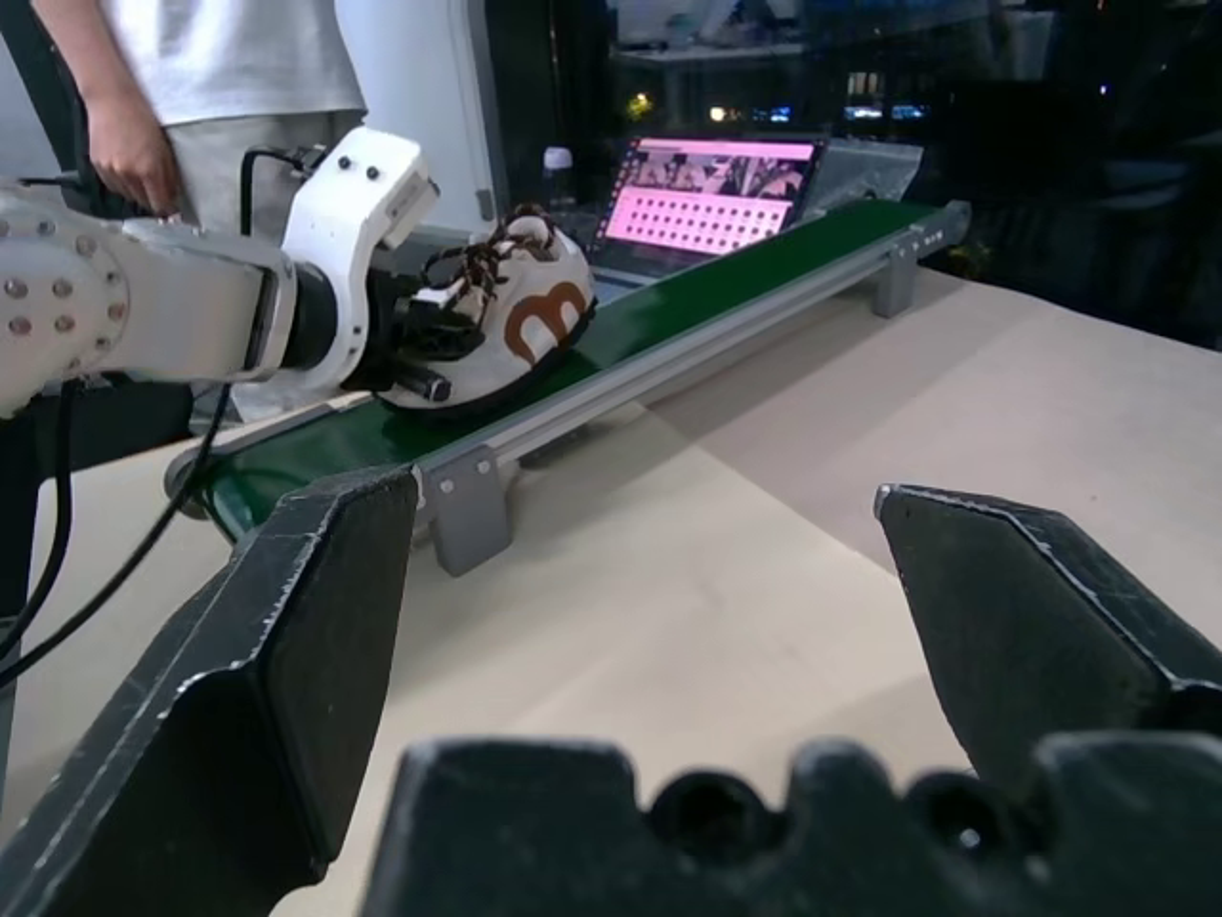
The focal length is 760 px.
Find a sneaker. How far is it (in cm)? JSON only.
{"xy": [482, 333], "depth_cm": 40.3}
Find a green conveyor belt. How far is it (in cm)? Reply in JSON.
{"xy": [363, 438], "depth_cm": 39.0}
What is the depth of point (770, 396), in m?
0.54
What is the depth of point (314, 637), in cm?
6.5
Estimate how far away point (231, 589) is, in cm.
6.4
